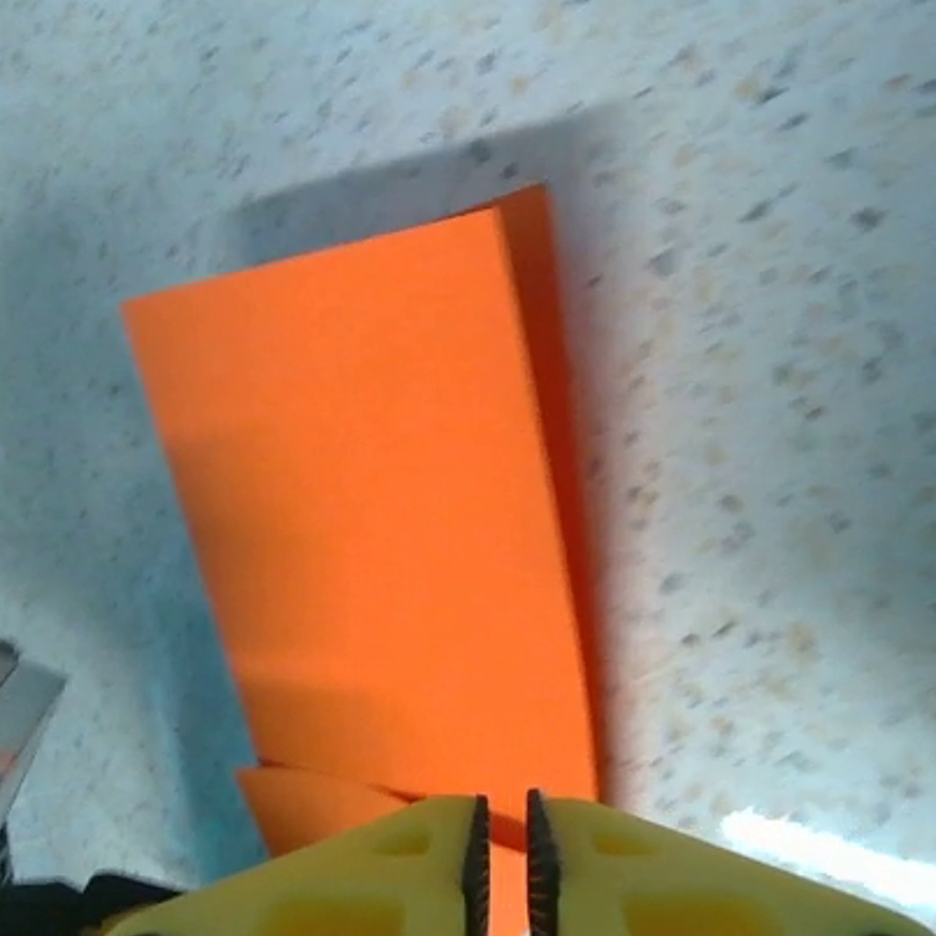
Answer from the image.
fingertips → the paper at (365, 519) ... 7.5 centimeters.
